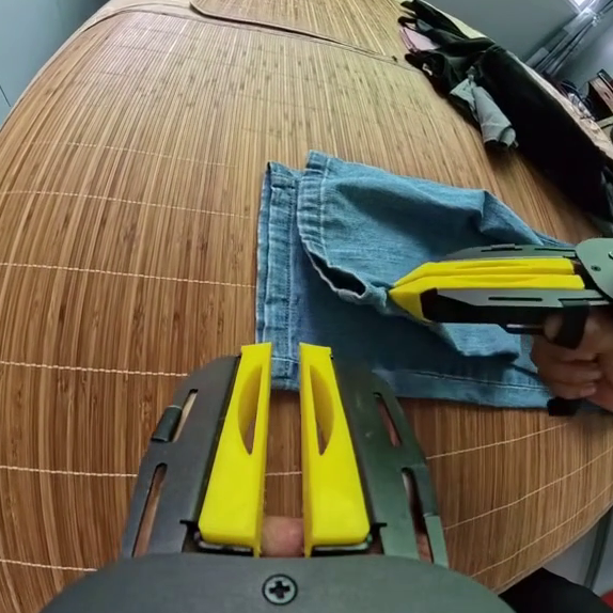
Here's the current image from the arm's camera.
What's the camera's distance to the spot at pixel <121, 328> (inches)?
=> It's 8.4 inches away.
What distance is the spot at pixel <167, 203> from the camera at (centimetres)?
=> Somewhere near 26.6 centimetres.
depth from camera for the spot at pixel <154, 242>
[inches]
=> Maybe 9.8 inches.
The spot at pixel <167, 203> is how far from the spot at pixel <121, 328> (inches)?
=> 5.1 inches
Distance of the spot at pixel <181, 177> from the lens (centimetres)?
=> I'd say 28.1 centimetres.
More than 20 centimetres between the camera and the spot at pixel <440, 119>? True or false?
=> True.
